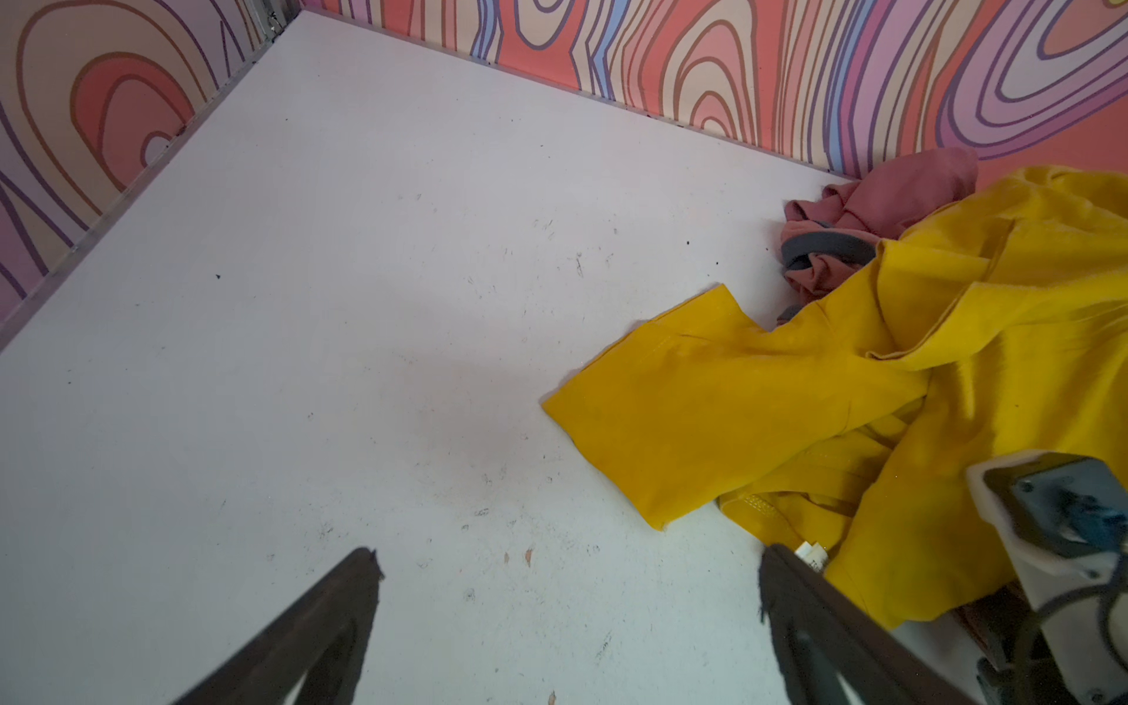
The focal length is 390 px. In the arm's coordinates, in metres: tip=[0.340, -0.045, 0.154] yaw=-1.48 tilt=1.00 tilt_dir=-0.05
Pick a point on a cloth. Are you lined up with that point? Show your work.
Cloth: at (885, 195)
Where the gripper would land if lowered straight down: (506, 582)
Gap right in the picture ≈ 0.321 m
Gap up in the picture ≈ 0.291 m
Picture right, in the arm's axes = (cos(yaw), sin(yaw)) = (cos(-1.48), sin(-1.48)) = (0.091, -0.996)
Picture up, in the arm's axes = (-sin(yaw), cos(yaw)) = (0.996, 0.091)
Move = gap right · picture right + gap up · picture up = 0.321 · (0.091, -0.996) + 0.291 · (0.996, 0.091) = (0.319, -0.293) m
Target = tip + move = (0.340, -0.045) + (0.319, -0.293) = (0.659, -0.338) m
Distance to move = √(0.319² + (-0.293)²) = 0.433 m
Lined up (within 0.02 m)? 0.433 ≥ 0.02, so no
